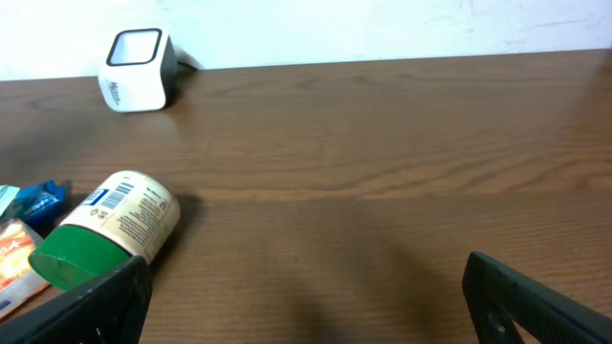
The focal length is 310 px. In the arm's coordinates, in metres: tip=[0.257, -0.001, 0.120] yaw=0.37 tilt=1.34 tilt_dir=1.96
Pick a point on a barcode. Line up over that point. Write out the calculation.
Barcode: pixel (121, 190)
Going straight down, the gripper lands: below the picture
Offset right in the picture: about -0.136 m
Offset up in the picture: about 0.112 m
Picture right, in the arm's axes = (cos(yaw), sin(yaw)) = (cos(0.37), sin(0.37)) = (0.932, 0.362)
Picture up, in the arm's axes = (-sin(yaw), cos(yaw)) = (-0.362, 0.932)
Move = offset right * picture right + offset up * picture up = -0.136 * (0.932, 0.362) + 0.112 * (-0.362, 0.932) = (-0.167, 0.055) m
Target = tip + move = (0.257, -0.001) + (-0.167, 0.055) = (0.090, 0.054) m
Length of the move = sqrt((-0.167)^2 + 0.055^2) = 0.176 m
Lined up already (within 0.02 m)? 0.176 >= 0.02, so no
